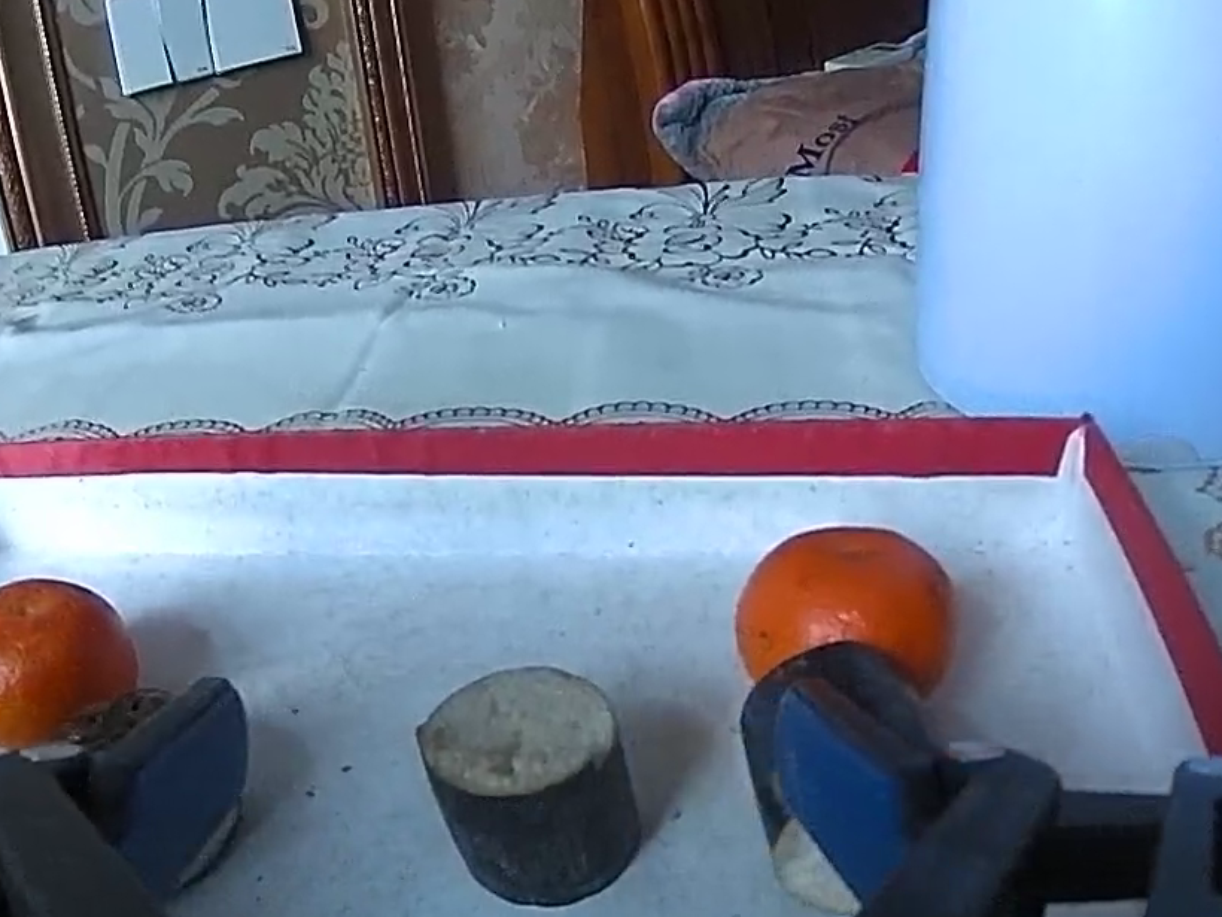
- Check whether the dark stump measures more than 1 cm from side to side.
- yep
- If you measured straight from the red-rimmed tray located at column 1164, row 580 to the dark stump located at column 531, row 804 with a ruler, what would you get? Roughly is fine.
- about 13 cm
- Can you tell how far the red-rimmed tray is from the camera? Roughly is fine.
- about 19 cm
